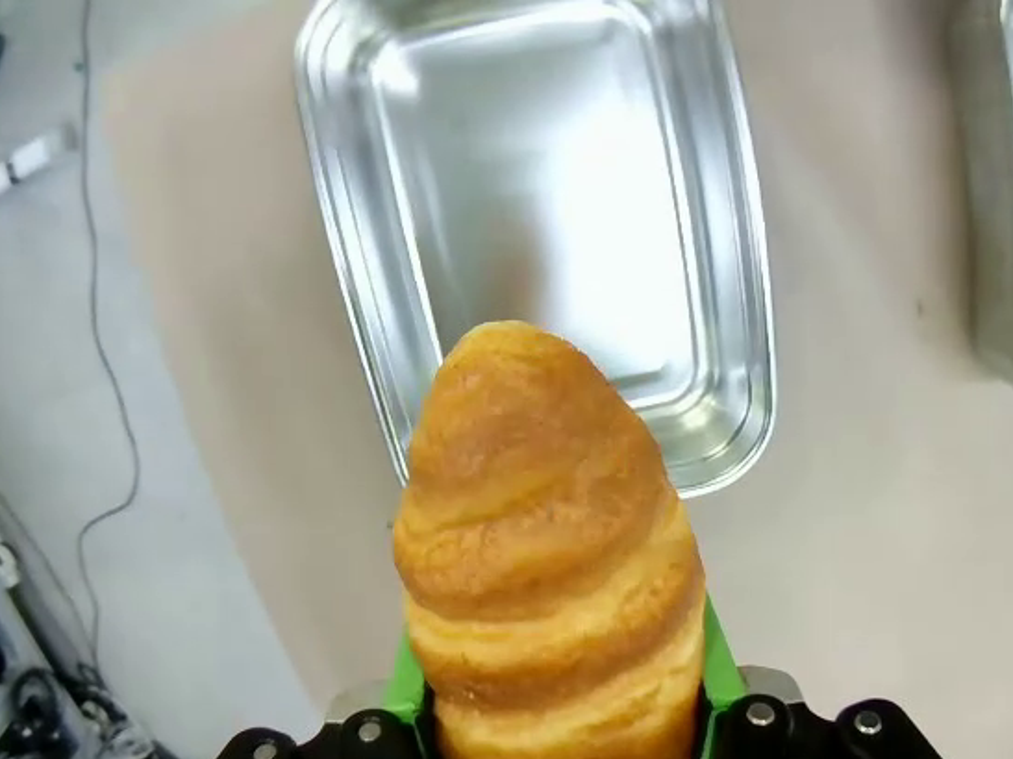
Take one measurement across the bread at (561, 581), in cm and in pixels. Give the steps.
Actual size ≈ 5.0 cm
Endpoints: (406, 608), (698, 558)
Size in pixels = √((698 - 406)² + (608 - 558)²) = 296 px
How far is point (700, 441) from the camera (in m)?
0.237
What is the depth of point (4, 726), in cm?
115.6
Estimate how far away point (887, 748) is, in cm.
8.5
